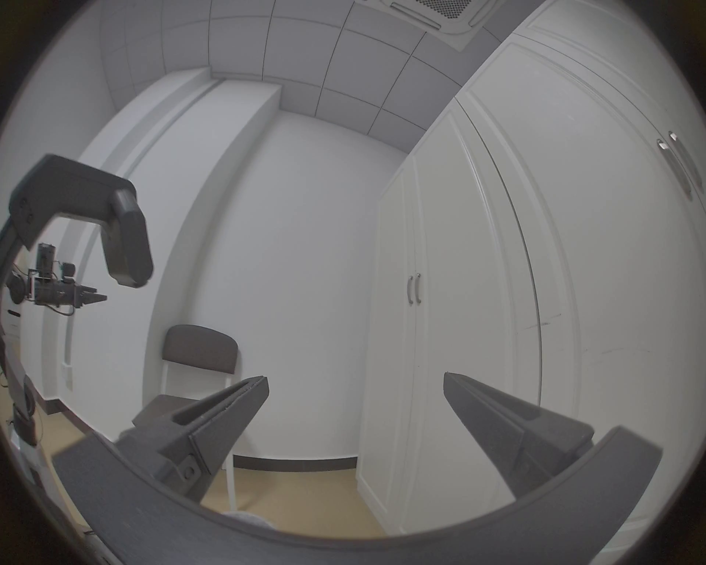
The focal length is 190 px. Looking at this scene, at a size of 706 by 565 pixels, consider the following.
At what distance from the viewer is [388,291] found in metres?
0.88

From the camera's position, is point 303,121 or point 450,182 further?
point 303,121

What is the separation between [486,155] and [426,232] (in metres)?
0.33

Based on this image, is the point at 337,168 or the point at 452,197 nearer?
the point at 452,197

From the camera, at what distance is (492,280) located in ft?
1.25

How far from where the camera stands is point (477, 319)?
0.41 meters

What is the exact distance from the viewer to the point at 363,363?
3.776 ft

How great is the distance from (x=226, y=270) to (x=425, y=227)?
3.561ft

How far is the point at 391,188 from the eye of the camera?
1.04 m

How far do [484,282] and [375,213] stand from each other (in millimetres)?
1235

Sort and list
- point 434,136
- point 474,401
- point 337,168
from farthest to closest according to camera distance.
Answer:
point 337,168, point 434,136, point 474,401

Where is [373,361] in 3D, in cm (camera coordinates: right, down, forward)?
(9.9, 37.1, 88.1)

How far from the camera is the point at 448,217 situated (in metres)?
0.56

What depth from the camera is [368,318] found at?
1.24m

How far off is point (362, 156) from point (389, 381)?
188.9 centimetres

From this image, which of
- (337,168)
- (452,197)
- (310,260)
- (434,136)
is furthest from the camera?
(337,168)

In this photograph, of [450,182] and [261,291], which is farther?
[261,291]

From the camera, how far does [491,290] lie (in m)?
0.38

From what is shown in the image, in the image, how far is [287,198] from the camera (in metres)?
1.26

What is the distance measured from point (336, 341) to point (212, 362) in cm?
70.4

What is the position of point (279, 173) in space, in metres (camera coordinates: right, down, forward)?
(-0.564, -0.852, 1.286)

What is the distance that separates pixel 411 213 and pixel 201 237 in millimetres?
1197

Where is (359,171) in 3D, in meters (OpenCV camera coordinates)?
(0.065, -1.028, 1.578)
